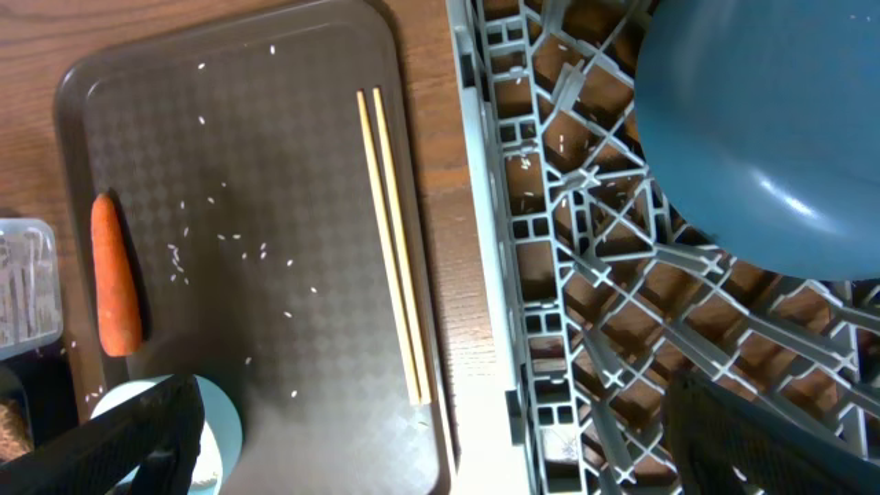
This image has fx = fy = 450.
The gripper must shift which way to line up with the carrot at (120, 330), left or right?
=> I'd say left.
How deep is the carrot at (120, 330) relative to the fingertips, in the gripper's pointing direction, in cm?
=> I'd say 22.8 centimeters.
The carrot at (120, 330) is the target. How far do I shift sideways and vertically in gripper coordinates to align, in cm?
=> The gripper should go 26.0 centimeters to the left and 14.4 centimeters down.
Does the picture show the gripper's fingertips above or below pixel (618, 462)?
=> The gripper's fingertips appear above pixel (618, 462) in the picture.
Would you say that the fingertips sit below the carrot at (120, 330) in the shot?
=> Yes.
